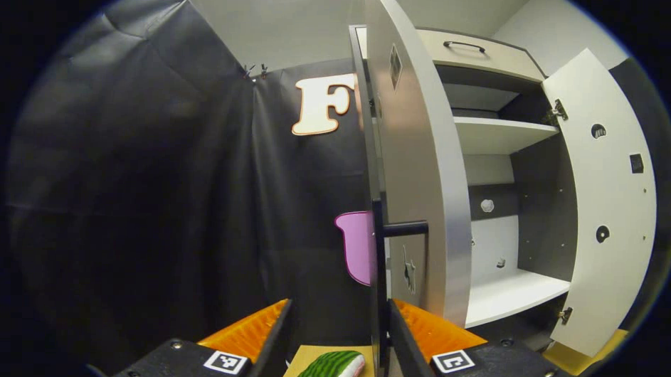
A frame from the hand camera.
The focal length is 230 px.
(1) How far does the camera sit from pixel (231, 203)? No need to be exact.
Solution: ~678 millimeters
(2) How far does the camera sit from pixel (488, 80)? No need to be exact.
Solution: ~428 millimeters
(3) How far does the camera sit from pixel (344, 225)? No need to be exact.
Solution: ~738 millimeters
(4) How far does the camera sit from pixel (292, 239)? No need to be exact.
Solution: ~755 millimeters
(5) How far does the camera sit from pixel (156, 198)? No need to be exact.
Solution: ~401 millimeters
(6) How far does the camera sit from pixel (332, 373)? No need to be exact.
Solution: ~393 millimeters
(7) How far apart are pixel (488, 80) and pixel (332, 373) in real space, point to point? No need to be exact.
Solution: ~949 millimeters
